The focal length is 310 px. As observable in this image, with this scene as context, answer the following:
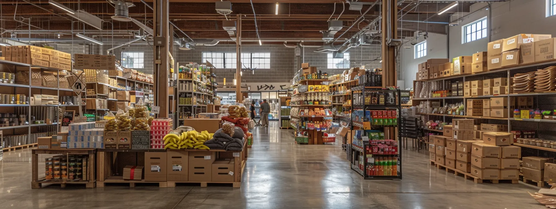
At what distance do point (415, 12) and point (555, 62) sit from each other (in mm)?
8507

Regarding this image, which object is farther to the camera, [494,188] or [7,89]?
[7,89]

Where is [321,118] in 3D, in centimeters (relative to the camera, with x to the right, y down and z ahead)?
(149, 48, 1060)

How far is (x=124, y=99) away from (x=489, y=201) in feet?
39.6

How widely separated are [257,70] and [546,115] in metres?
17.7

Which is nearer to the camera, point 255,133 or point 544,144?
point 544,144

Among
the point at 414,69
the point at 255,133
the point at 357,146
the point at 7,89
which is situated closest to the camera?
the point at 357,146

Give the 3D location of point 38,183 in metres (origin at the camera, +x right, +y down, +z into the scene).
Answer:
(-3.69, 1.21, 4.71)

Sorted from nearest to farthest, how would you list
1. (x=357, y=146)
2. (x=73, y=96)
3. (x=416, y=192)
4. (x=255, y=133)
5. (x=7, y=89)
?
(x=416, y=192), (x=357, y=146), (x=7, y=89), (x=73, y=96), (x=255, y=133)

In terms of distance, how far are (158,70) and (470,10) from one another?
1381 centimetres

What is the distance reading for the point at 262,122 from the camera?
17797 mm

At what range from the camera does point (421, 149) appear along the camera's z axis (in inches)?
372

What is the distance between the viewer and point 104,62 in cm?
841

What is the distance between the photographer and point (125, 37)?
735 inches

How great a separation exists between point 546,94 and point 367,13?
26.5ft

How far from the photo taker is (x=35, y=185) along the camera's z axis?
471cm

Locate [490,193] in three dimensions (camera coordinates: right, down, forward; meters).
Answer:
(3.22, 1.34, 4.66)

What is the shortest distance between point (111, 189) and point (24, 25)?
15.4 metres

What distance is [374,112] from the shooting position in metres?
5.52

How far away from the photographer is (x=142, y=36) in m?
13.8

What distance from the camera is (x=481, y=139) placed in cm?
583

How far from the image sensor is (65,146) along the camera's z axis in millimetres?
4777

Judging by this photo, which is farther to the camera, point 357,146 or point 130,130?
point 357,146
